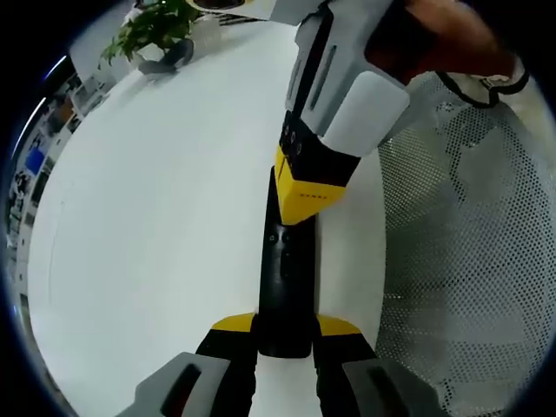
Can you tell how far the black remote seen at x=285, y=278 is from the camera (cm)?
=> 12.3
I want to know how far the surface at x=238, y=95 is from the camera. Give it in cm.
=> 21.9
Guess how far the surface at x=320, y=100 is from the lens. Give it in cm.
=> 4.8
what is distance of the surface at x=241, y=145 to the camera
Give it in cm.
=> 18.0
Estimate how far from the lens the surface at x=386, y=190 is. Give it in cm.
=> 16.5
